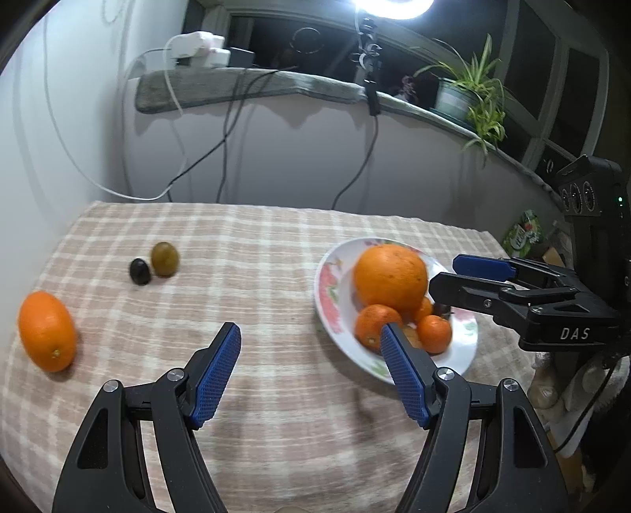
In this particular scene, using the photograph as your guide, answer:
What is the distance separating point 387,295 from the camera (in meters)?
0.199

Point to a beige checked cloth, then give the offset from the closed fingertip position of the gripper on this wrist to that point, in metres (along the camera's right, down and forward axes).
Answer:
[255,244], offset (-0.065, -0.055, 0.152)

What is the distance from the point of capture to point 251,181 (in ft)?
1.577

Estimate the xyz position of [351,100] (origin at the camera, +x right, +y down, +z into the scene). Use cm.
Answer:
(7.7, -30.1, 37.6)

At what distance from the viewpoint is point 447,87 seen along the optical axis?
43.2cm

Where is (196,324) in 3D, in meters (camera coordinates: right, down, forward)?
(-0.100, 0.055, 0.193)

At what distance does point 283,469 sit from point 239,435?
0.040m

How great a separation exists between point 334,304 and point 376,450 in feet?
0.434

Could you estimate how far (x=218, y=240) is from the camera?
0.272 m

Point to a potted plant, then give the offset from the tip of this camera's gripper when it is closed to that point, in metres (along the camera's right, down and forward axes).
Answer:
(470, 95), offset (0.399, -0.451, 0.267)

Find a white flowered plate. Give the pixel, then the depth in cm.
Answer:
[327,284], 22.2 cm

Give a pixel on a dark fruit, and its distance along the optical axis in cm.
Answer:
[139,272], 19.9 cm

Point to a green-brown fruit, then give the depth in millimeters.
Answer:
(165, 259), 213 millimeters

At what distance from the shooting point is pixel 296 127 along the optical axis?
0.414 metres

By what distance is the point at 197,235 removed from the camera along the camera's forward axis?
0.272 metres

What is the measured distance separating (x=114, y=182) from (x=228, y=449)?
515 millimetres

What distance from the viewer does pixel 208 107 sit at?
1.157 feet

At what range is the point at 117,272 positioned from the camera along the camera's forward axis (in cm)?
20.5

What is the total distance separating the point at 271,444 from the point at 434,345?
0.160m

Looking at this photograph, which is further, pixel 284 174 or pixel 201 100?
pixel 284 174

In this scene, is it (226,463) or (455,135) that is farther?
(455,135)

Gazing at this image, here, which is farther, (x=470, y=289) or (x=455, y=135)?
(x=455, y=135)
